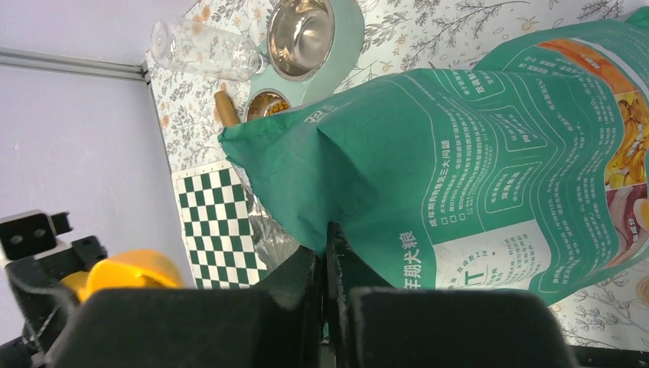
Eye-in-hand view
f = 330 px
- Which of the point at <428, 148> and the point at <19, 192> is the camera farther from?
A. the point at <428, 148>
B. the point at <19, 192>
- B.
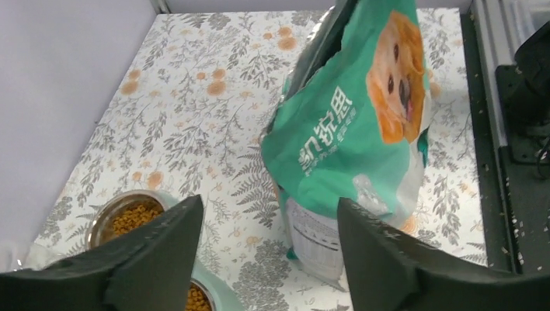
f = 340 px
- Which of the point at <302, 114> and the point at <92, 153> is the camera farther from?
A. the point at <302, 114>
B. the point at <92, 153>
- B.
